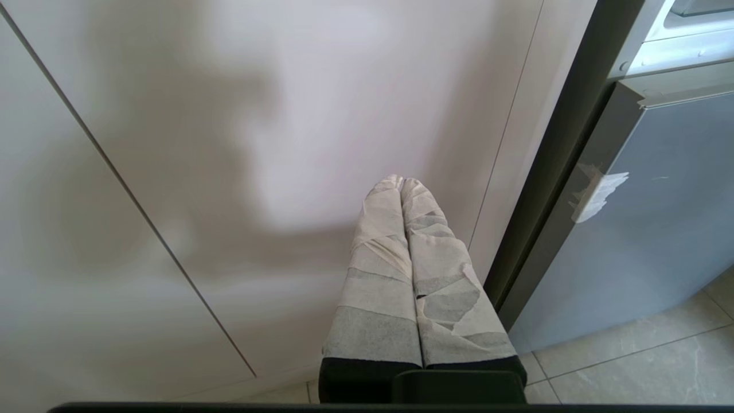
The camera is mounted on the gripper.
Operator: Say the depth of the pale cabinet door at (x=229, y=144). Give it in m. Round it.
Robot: roughly 0.39 metres
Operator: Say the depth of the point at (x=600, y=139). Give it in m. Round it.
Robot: roughly 0.47 metres
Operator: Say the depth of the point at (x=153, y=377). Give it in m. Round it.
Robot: roughly 0.71 metres
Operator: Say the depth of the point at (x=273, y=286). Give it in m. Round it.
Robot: roughly 0.60 metres
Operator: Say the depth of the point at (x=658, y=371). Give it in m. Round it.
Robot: roughly 0.99 metres
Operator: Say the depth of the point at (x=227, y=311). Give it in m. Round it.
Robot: roughly 0.62 metres
